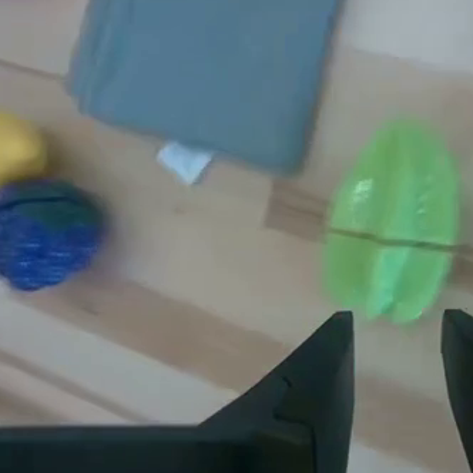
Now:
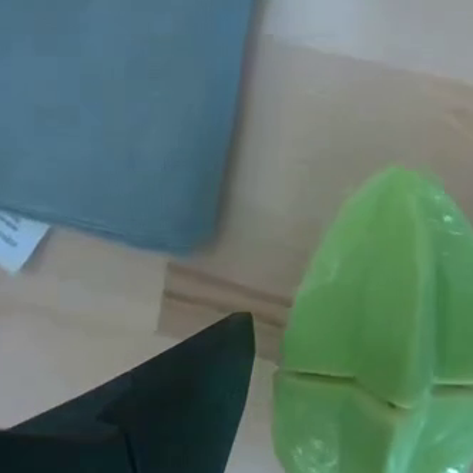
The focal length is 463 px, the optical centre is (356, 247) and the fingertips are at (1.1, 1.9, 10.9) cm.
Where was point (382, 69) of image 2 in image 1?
[410, 62]
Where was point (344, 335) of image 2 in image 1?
[361, 207]
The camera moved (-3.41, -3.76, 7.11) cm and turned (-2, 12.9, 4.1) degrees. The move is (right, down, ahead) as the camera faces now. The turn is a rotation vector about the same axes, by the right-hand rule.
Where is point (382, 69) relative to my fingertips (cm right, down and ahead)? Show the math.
Match in image 1: (410, 62)
Lens distortion: small
With the camera's turn undone = (410, 62) rotated by (2, -12.9, -4.1) degrees = (291, 43)
Parallax in x = 291 - 382 = -91 px
Pixels from centre = 291 - 356 = -65 px
Depth = (focal length * move right - pixels from centre * move ahead) / parallax = (463 * (-3.41) - (-65) * 7.11) / (-91) = (-1578.83 - (-462.15)) / (-91) = -1116.68 / (-91) = 12.3 cm
Right of the camera = (x - centre x) * depth / focal length = (382 - 356) * 12.3 / 463 = 0.7 cm
Down from the camera = (y - centre y) * depth / focal length = (69 - 247) * 12.3 / 463 = -4.7 cm
Offset = (right, down, depth) - fingertips = (0.7, -4.7, 12.3) - (1.1, 1.9, 10.9) = (-0.4, -6.6, 1.4) cm
Between the fingers? no
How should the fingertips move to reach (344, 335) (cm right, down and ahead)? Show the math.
Match in image 1: (361, 207)
Lens distortion: small
With the camera's turn undone = (361, 207) rotated by (2, -12.9, -4.1) degrees = (252, 193)
Parallax in y = 193 - 335 = -142 px
Pixels from centre = 193 - 247 = -54 px
Depth = (focal length * move down - pixels from centre * move ahead) / parallax = (463 * (-3.76) - (-54) * 7.11) / (-142) = (-1740.88 - (-383.94)) / (-142) = -1356.94 / (-142) = 9.6 cm
Right of the camera = (x - centre x) * depth / focal length = (344 - 356) * 9.6 / 463 = -0.2 cm
Down from the camera = (y - centre y) * depth / focal length = (335 - 247) * 9.6 / 463 = 1.8 cm
Offset = (right, down, depth) - fingertips = (-0.2, 1.8, 9.6) - (1.1, 1.9, 10.9) = (-1.3, -0.1, -1.3) cm
Between the fingers? yes
